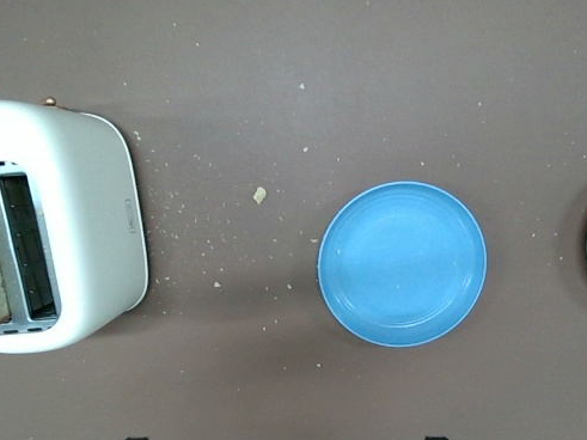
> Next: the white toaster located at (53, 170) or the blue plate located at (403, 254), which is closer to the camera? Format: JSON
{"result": "white toaster"}
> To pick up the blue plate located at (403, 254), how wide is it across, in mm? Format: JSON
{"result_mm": 199}
